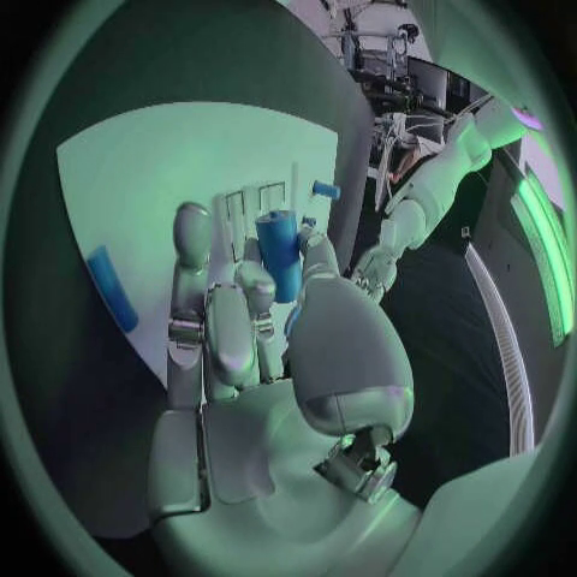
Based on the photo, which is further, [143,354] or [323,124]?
[323,124]

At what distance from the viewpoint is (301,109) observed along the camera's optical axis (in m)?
0.17

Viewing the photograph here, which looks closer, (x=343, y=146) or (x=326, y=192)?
(x=326, y=192)

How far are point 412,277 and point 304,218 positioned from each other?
1.62m

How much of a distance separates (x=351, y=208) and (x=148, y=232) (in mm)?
573

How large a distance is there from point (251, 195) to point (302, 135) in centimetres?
12.0

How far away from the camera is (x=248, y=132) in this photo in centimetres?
12.5

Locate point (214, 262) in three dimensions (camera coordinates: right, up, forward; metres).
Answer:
(-0.068, 0.020, 0.147)

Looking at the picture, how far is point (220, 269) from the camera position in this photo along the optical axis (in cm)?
15.6

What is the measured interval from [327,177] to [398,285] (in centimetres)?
132.6

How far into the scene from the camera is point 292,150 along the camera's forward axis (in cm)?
18.1

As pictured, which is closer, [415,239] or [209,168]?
[209,168]

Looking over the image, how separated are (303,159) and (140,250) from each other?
0.713 ft

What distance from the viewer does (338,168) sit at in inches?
12.34

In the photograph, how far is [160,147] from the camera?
2.96 inches

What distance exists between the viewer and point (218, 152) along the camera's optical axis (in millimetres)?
111

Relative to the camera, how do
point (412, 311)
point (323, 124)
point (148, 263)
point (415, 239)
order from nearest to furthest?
point (148, 263) < point (323, 124) < point (415, 239) < point (412, 311)

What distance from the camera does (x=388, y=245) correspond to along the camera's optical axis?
29.6cm

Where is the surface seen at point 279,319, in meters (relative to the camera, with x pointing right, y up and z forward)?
(-0.010, -0.047, 0.304)

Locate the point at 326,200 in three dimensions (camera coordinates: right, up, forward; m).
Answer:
(0.085, 0.145, 0.307)

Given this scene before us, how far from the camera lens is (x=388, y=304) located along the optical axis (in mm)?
1091

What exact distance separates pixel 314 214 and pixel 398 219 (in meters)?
0.20

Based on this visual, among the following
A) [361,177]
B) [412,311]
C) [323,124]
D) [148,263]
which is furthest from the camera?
[412,311]
